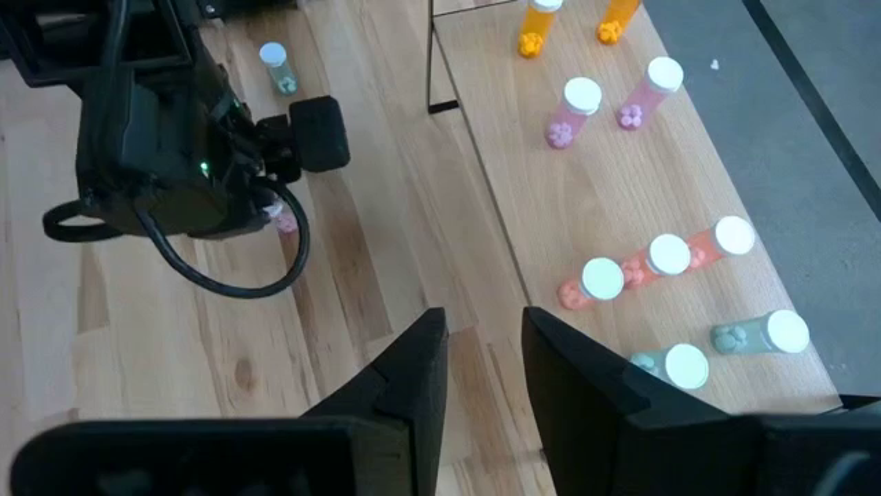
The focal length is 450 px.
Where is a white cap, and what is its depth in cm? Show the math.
Pixel: (582, 94)
Edge pixels: (563, 96), (600, 96)
Size in pixels = 600 − 563 = 37 px
Actual size ≈ 2.6 cm
Distance from the camera = focal length × actual size ÷ size in pixels = 450 × 2.6 ÷ 37 = 31.6 cm
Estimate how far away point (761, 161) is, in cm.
150.9
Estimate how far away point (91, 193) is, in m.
0.21
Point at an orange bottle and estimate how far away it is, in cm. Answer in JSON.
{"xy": [616, 28], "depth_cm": 38.7}
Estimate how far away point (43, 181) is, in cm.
48.6
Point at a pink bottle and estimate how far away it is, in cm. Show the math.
Pixel: (662, 80)
Edge pixels: (618, 122), (677, 62)
Size in pixels = √((677 − 618)² + (122 − 62)²) = 84 px
Actual size ≈ 6.4 cm
Distance from the camera = focal length × actual size ÷ size in pixels = 450 × 6.4 ÷ 84 = 34.3 cm
